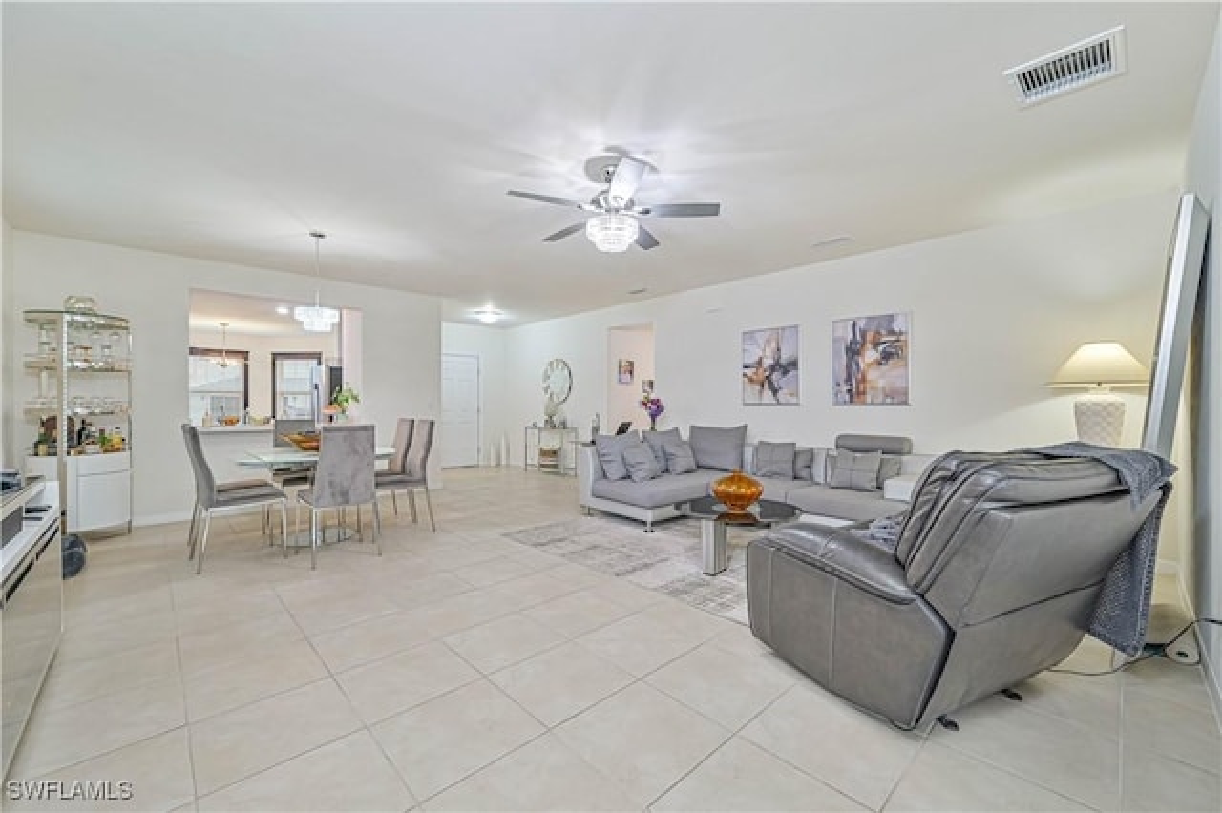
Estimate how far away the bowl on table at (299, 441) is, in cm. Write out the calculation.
Edge pixels: (283, 440), (320, 437)
Actual size ≈ 29.9 cm
Apparent size = sqrt((320 - 283)^2 + (440 - 437)^2) = 37 px
Focal length ≈ 520 px
Distance = focal length * actual size / apparent size = 520 * 29.9 / 37 = 420.2 cm
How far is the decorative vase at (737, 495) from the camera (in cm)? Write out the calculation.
Edge pixels: (725, 511), (757, 479)
Actual size ≈ 30.4 cm
Apparent size = sqrt((757 - 725)^2 + (511 - 479)^2) = 45 px
Distance = focal length * actual size / apparent size = 520 * 30.4 / 45 = 351.3 cm
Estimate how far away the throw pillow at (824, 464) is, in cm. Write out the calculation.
Edge pixels: (823, 448), (820, 484)
Actual size ≈ 34.6 cm
Apparent size = sqrt((823 - 820)^2 + (484 - 448)^2) = 36 px
Distance = focal length * actual size / apparent size = 520 * 34.6 / 36 = 499.8 cm
